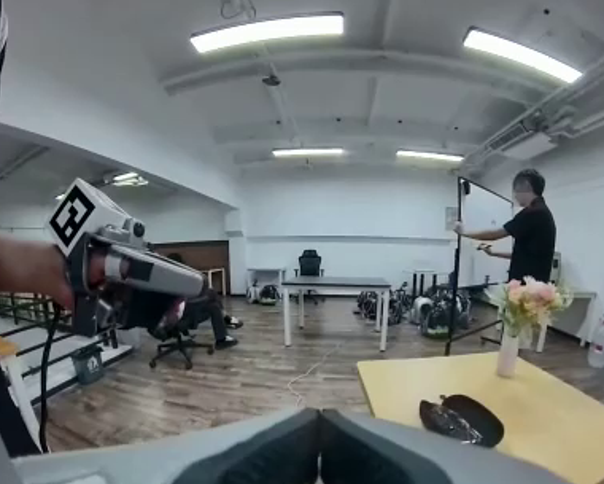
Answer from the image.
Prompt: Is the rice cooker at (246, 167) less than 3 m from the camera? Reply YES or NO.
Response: No rice cooker in view, so I can't say.

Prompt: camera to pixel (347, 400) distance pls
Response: 1.56 m

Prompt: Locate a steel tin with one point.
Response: I can't answer that: there isn't a steel tin in the photo.

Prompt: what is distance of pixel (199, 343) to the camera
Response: 2.55 m

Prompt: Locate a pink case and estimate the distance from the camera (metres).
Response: This photo doesn't show any pink case.

